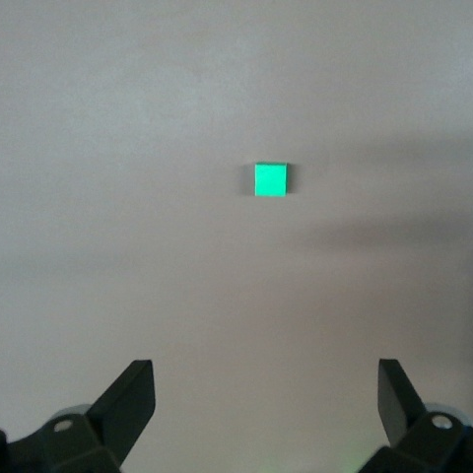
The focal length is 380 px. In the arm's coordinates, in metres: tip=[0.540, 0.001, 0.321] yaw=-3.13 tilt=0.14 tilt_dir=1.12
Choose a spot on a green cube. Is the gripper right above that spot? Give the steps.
Green cube: pixel (271, 174)
Going straight down, the gripper lands at: (298, 235)
Gap right in the image ≈ -0.027 m
Gap up in the image ≈ 0.077 m
Image right, in the arm's axes = (cos(yaw), sin(yaw)) = (cos(-3.13), sin(-3.13)) = (-1.000, -0.012)
Image up, in the arm's axes = (-sin(yaw), cos(yaw)) = (0.012, -1.000)
Move = gap right × image right + gap up × image up = -0.027 × (-1.000, -0.012) + 0.077 × (0.012, -1.000) = (0.028, -0.077) m
New position = tip + move = (0.540, 0.001) + (0.028, -0.077) = (0.568, -0.076) m
Length of the move = √(0.028² + (-0.077)²) = 0.082 m
Lined up (within 0.02 m)? 0.082 ≥ 0.02, so no
